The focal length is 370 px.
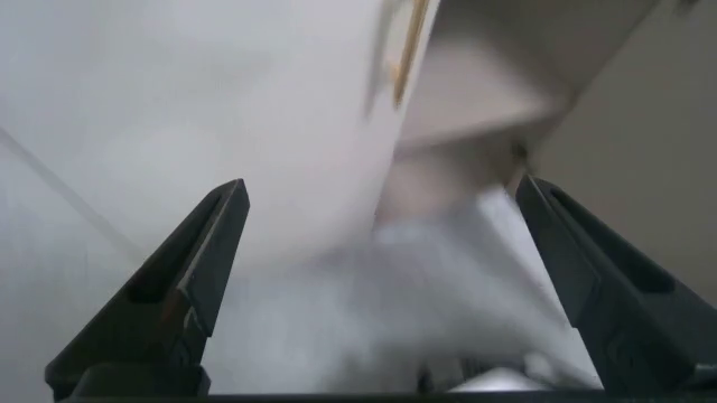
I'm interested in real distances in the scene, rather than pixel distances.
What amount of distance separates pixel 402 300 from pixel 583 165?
480 millimetres

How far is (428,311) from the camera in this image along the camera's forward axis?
86.4 cm

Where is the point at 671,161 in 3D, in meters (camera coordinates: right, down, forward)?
(0.503, -0.074, 0.581)

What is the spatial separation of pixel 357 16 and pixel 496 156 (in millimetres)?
685

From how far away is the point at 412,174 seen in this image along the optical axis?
940 mm

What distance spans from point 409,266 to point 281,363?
1.200 feet

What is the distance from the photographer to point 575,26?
2.085 ft

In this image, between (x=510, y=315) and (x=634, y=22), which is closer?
(x=634, y=22)

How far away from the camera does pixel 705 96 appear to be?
0.521 m

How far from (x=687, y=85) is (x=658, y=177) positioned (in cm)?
15.1

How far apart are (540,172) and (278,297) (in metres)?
0.645

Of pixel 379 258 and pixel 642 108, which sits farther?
pixel 379 258

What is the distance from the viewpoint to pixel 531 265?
0.963 metres

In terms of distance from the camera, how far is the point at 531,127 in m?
0.783

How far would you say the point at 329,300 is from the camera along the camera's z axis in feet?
2.756

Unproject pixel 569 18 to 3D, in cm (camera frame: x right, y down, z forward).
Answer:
(37.3, -33.4, 63.8)

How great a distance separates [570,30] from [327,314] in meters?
0.737

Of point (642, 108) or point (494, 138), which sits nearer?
point (642, 108)

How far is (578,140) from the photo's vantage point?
0.709 m

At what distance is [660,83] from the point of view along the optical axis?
0.556m

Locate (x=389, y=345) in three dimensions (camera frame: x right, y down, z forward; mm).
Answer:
(70, 309, 819)
